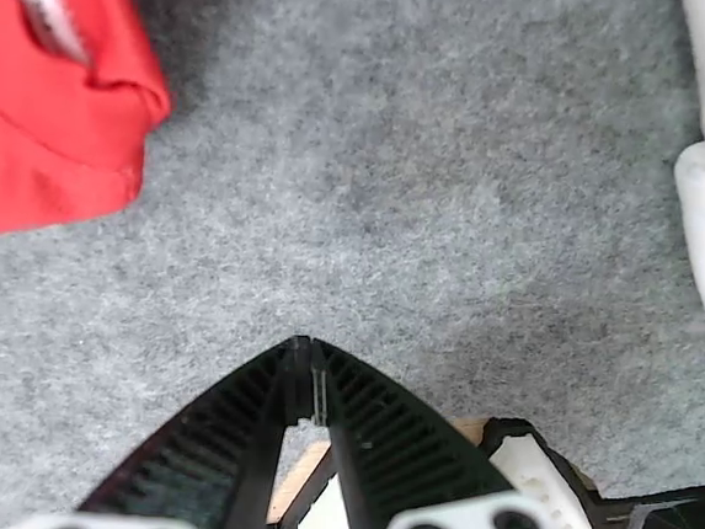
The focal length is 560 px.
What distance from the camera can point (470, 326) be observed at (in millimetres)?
173

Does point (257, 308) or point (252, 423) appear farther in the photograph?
point (257, 308)

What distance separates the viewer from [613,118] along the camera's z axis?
0.460 feet

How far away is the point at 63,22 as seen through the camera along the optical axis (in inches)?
3.73

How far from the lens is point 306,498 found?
0.213 metres

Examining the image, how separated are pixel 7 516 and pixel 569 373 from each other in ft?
0.680

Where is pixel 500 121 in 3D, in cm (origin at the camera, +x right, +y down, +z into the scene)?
(3.6, -3.5, 13.8)

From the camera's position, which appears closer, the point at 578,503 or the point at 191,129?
the point at 191,129

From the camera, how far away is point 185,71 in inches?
4.96

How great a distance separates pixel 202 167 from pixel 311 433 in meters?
0.103

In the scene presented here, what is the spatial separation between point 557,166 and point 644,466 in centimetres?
13.6

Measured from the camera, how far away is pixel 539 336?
0.177 meters

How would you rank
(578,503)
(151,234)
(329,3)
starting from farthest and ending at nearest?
(578,503) > (151,234) > (329,3)

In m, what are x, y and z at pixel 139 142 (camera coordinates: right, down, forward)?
(-0.039, -0.022, 0.102)

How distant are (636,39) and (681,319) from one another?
91 mm

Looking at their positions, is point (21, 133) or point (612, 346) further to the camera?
point (612, 346)

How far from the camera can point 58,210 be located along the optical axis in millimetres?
111

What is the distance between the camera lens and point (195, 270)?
153 millimetres

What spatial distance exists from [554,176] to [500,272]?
0.031m

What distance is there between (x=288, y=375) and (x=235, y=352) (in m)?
0.059

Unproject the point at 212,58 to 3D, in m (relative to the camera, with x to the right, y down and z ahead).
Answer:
(-0.032, -0.046, 0.125)

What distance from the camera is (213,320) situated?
163mm

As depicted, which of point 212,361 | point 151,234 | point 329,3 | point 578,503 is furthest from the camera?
point 578,503
